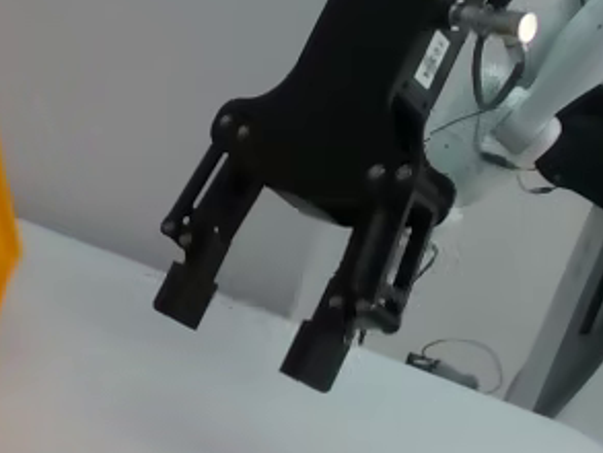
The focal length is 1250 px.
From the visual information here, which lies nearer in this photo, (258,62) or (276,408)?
(276,408)

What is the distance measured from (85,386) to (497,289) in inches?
70.10

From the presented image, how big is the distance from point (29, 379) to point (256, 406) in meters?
0.12

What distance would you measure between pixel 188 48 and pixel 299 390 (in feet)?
0.80

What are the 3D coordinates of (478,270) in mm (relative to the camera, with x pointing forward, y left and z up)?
(2299, -319, -79)

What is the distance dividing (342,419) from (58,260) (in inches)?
7.86

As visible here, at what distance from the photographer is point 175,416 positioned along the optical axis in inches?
22.99

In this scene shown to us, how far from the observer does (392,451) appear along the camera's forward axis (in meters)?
0.64

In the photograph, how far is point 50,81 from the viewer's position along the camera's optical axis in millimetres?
801

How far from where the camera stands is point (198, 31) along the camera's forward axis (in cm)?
78.9

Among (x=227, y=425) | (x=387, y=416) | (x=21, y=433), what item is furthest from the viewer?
(x=387, y=416)

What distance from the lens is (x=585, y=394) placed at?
2070 millimetres

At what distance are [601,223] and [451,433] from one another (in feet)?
4.91

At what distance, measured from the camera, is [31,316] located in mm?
638

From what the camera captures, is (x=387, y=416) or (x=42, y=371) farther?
(x=387, y=416)

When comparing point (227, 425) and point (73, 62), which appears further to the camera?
point (73, 62)

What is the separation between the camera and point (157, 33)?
31.13 inches

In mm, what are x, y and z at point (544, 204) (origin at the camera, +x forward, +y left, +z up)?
(2263, -429, 39)

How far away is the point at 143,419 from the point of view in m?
0.57

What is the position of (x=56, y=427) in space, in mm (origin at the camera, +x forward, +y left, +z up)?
(532, 104, -85)

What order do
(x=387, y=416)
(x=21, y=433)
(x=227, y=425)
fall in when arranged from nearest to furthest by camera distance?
(x=21, y=433)
(x=227, y=425)
(x=387, y=416)

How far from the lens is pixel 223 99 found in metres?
0.80

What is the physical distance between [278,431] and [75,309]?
0.444 ft
